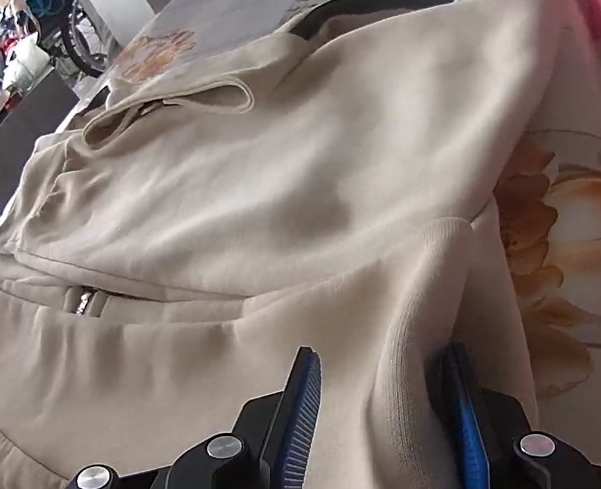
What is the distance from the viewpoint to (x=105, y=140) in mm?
339

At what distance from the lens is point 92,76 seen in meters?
1.912

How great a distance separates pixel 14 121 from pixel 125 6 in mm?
642

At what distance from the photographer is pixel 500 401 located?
0.280 ft

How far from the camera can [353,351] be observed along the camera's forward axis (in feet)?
0.453

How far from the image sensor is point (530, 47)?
0.169m

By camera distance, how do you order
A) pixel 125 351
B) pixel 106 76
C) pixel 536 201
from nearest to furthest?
pixel 536 201 < pixel 125 351 < pixel 106 76

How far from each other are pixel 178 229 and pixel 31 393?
0.137 m

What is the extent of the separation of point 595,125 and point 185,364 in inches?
8.11

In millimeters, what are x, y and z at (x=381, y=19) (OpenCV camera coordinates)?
(42, -129, 231)

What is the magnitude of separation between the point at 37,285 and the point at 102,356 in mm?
113

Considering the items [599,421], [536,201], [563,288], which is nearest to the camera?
[599,421]

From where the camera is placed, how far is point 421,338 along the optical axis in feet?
0.340

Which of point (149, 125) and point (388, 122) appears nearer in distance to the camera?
point (388, 122)

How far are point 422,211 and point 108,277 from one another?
0.578 ft

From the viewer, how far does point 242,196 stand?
0.212 meters

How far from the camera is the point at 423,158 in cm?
16.4

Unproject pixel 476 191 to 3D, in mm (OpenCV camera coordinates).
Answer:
(58, -18, 142)

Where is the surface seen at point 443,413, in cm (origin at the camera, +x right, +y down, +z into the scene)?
(3.2, 3.9, 9.5)

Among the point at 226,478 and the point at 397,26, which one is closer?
the point at 226,478

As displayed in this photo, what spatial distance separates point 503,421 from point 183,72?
0.290 m

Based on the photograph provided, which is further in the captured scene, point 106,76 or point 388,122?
point 106,76

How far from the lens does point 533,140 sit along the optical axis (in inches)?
6.41
